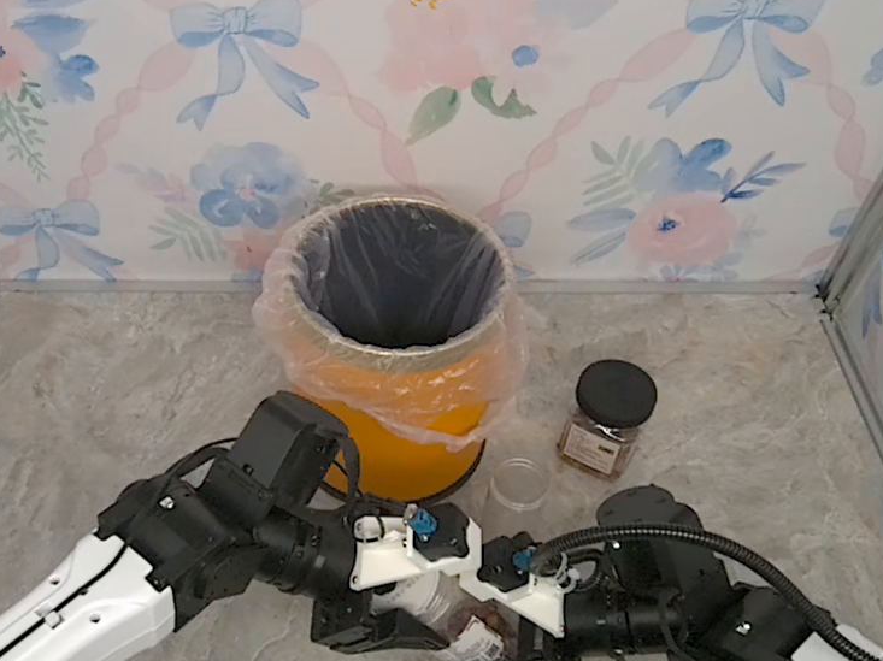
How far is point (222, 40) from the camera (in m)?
0.999
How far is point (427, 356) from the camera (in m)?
0.817
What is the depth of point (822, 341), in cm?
118.7
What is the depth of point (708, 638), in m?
0.600
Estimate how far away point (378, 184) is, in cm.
113.9
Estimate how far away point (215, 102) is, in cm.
105.7
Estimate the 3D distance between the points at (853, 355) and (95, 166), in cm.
103.3
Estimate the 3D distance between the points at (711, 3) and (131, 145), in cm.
67.7
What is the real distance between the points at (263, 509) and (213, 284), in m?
0.720
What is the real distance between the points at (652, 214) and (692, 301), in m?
0.135
